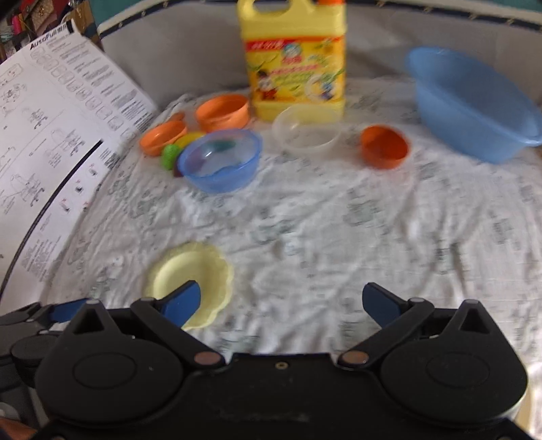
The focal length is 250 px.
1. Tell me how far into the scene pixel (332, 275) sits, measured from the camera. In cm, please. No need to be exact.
23
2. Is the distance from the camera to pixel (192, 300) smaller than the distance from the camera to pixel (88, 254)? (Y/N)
Y
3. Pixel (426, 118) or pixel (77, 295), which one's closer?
pixel (77, 295)
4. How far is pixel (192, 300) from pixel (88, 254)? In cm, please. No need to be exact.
29
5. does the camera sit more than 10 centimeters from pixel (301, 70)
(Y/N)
Y
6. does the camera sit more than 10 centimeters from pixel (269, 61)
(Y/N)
Y
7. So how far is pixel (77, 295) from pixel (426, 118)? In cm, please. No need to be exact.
58
